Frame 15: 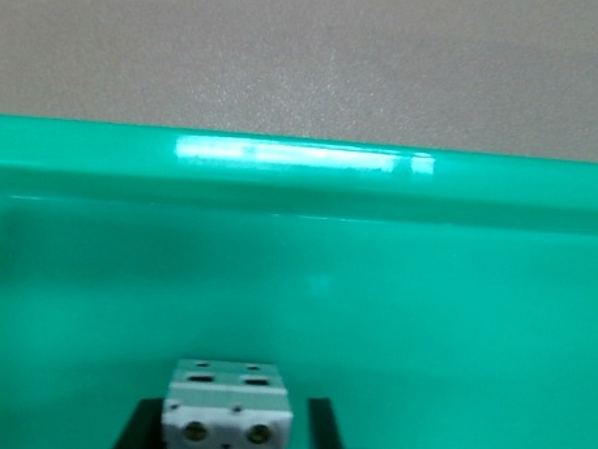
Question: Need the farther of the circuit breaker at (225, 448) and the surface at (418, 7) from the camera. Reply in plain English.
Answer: The surface at (418, 7) is the more distant one.

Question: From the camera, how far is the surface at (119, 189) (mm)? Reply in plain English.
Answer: About 157 millimeters from the camera.

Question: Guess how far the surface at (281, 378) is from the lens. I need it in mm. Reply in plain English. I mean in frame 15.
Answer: 163 millimeters from the camera.

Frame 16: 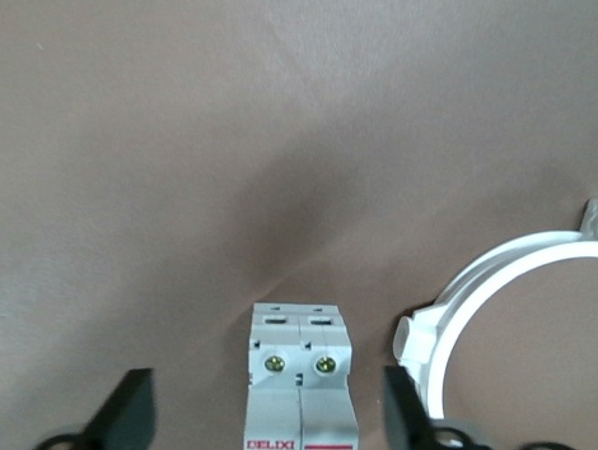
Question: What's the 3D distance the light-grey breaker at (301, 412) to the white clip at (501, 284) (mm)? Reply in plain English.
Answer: It comes to 99 millimeters.

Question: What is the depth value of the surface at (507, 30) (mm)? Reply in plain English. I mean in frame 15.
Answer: About 179 millimeters from the camera.

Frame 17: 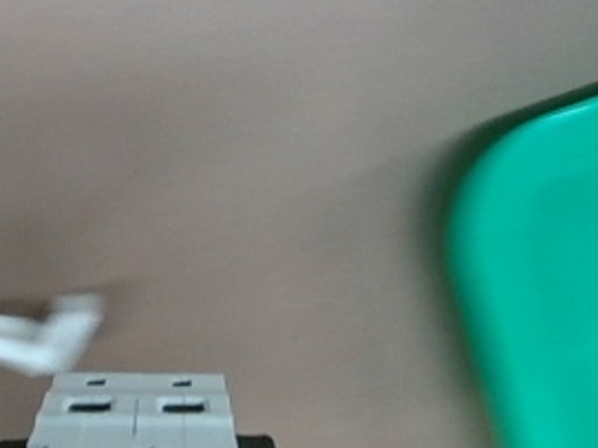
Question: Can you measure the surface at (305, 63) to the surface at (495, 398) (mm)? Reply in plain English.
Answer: Looks like 118 millimeters.

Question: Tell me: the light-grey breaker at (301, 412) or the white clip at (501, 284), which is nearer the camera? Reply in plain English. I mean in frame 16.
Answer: The light-grey breaker is closer to the camera.

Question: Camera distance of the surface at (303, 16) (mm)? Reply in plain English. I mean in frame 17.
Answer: 256 millimeters from the camera.

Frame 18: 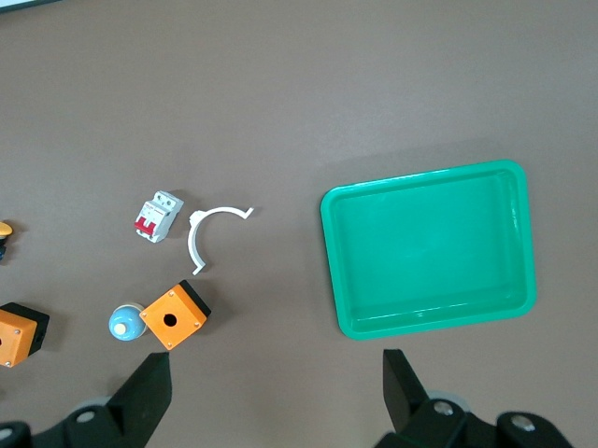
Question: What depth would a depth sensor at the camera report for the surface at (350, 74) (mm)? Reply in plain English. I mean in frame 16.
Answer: It's 191 millimeters away.

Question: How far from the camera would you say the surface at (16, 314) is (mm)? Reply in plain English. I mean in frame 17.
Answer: Roughly 262 millimeters from the viewpoint.

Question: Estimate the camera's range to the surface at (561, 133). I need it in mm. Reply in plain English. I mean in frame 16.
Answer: It's roughly 201 millimeters from the lens.

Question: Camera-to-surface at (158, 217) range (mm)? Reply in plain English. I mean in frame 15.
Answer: Its depth is about 167 millimeters.

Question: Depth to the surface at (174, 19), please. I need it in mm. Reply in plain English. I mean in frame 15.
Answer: Roughly 164 millimeters.

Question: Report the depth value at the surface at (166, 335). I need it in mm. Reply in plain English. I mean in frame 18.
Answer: Maybe 583 millimeters.

